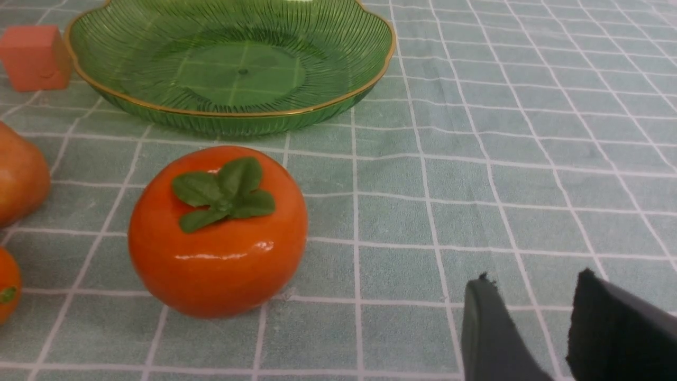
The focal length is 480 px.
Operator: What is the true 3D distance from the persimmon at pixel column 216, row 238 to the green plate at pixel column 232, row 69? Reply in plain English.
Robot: Just about 237 millimeters.
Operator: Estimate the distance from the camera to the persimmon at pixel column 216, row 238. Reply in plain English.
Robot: Approximately 203 millimeters.
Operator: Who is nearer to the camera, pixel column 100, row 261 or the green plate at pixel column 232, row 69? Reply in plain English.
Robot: Pixel column 100, row 261 is closest.
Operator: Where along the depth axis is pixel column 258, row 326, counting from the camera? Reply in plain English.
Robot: About 237 millimeters from the camera.
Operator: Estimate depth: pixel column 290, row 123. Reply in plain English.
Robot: 324 millimeters from the camera.
